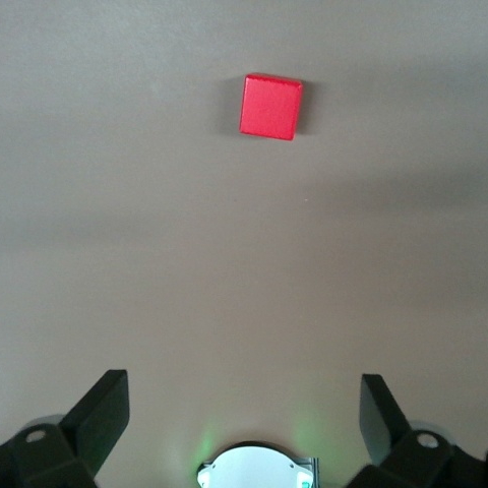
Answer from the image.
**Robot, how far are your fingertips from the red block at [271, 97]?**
10.5in

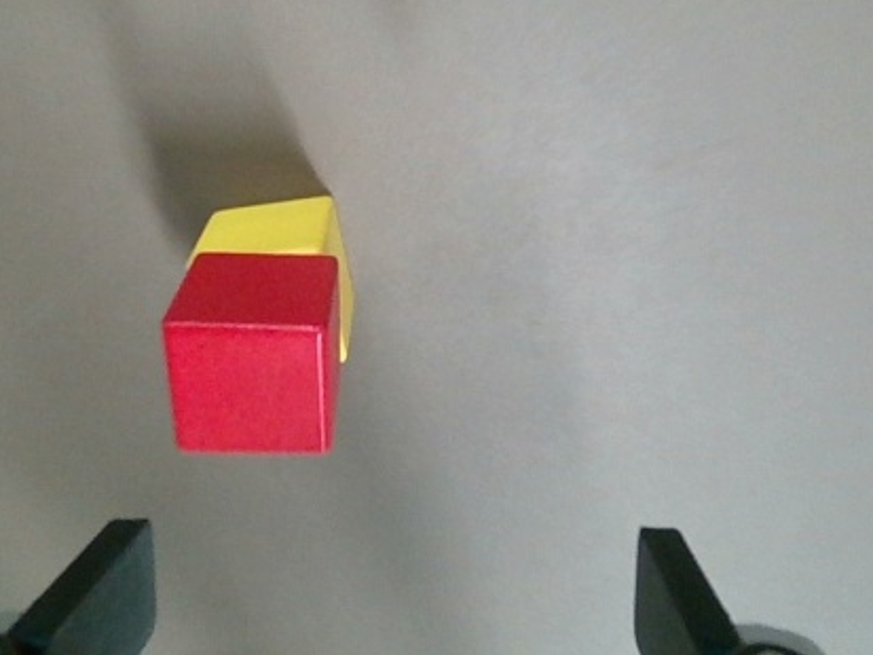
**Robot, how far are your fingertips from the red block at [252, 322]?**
4.2in

